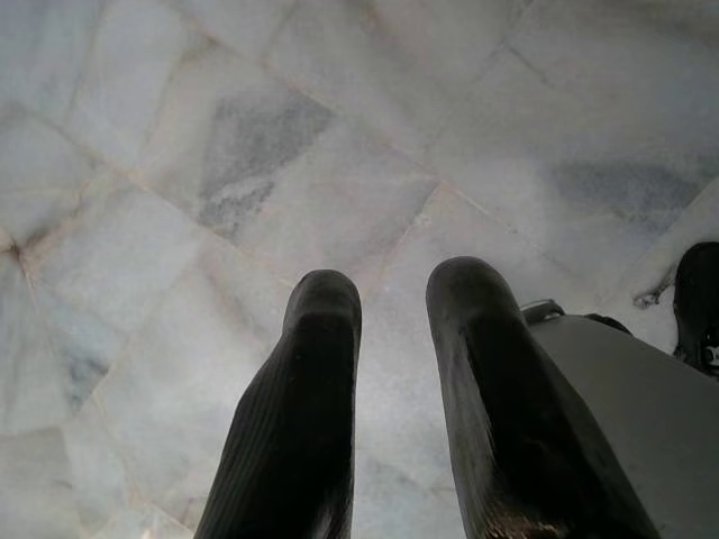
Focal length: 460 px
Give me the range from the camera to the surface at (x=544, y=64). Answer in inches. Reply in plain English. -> Estimated at 23.2 inches.
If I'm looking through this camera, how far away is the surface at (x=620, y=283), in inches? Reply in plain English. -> Somewhere near 23.5 inches.
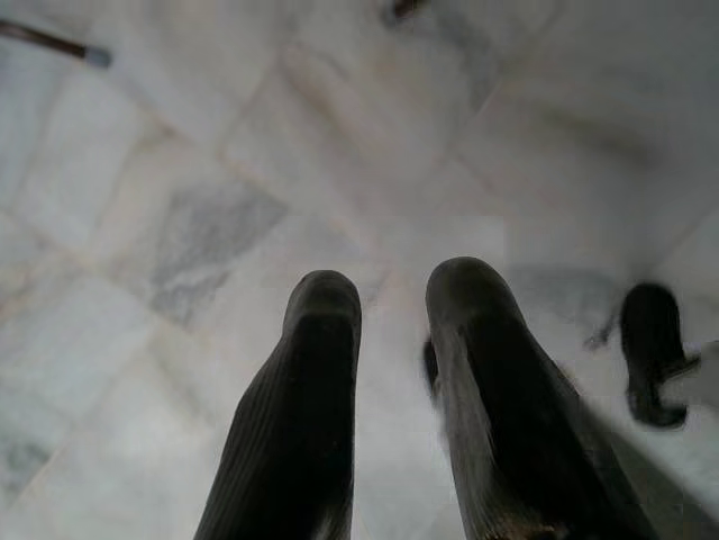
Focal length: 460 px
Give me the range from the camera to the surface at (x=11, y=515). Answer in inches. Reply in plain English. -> Estimated at 29.4 inches.
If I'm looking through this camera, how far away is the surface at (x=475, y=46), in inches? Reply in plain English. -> Somewhere near 24.5 inches.
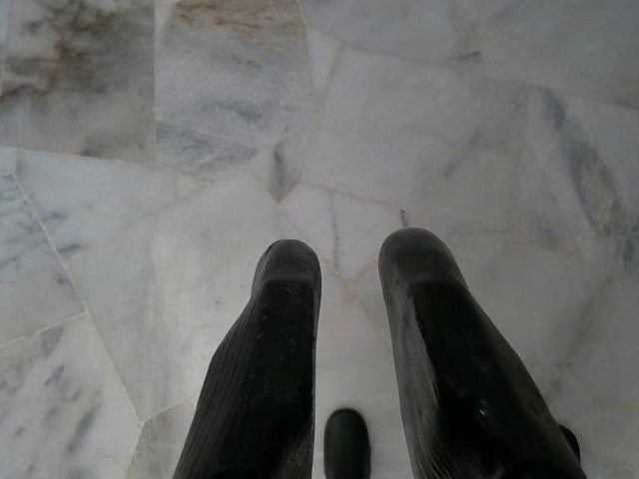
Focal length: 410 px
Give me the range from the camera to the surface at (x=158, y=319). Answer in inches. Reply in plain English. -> Estimated at 27.1 inches.
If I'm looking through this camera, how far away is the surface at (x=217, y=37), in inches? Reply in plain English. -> Somewhere near 32.5 inches.
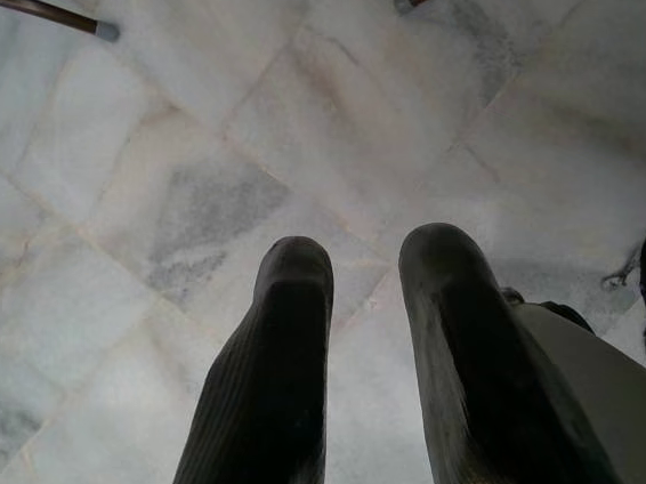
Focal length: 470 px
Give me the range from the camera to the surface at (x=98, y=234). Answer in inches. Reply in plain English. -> Estimated at 28.5 inches.
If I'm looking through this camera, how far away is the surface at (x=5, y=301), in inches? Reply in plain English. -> Somewhere near 30.1 inches.
